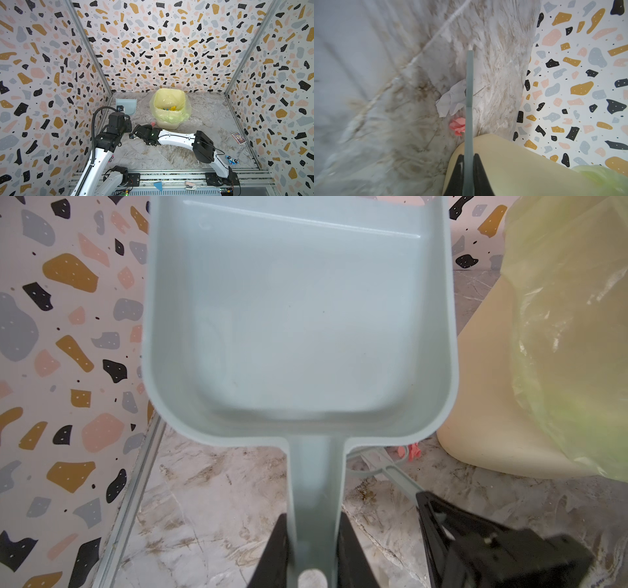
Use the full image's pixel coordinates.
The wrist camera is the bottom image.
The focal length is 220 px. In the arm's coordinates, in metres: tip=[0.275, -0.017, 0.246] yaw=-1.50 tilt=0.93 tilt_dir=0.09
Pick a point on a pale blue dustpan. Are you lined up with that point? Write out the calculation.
Pale blue dustpan: at (298, 325)
Where the gripper would land if lowered vertically: (307, 530)
Gap right in the picture: about -0.004 m
Gap up in the picture: about 0.083 m
Picture right, in the arm's axes = (cos(yaw), sin(yaw)) = (cos(-1.50), sin(-1.50)) = (0.071, -0.997)
Picture up, in the arm's axes = (-sin(yaw), cos(yaw)) = (0.997, 0.071)
Move = gap right * picture right + gap up * picture up = -0.004 * (0.071, -0.997) + 0.083 * (0.997, 0.071) = (0.082, 0.010) m
Goal = tip + move = (0.275, -0.017) + (0.082, 0.010) = (0.357, -0.007) m
Length of the move = sqrt(0.082^2 + 0.010^2) = 0.083 m
Lined up (within 0.02 m)? 0.083 >= 0.02, so no
